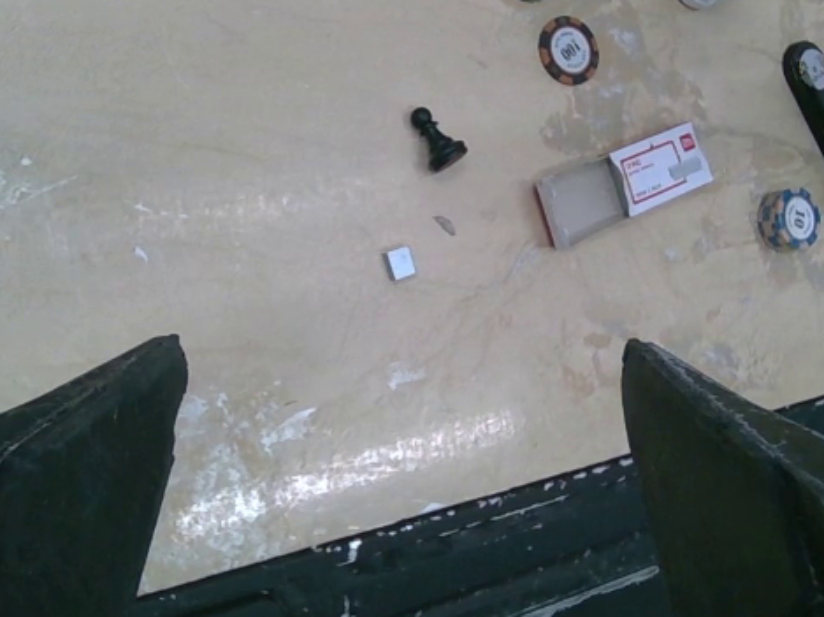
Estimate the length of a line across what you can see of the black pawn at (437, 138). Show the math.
True span ≈ 3.3 cm
Opposite edges: (422, 107), (450, 163)
Span in pixels = √((450 - 422)² + (163 - 107)²) = 63 px
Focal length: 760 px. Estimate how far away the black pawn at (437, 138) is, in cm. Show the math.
Distance from the camera = focal length × true span / span in pixels = 760 × 3.3 / 63 = 39.8 cm
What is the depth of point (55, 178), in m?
0.312
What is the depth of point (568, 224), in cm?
41.8
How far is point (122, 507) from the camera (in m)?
0.116
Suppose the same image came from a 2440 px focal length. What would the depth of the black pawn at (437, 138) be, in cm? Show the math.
Distance from the camera = focal length × true span / span in pixels = 2440 × 3.3 / 63 = 127.8 cm
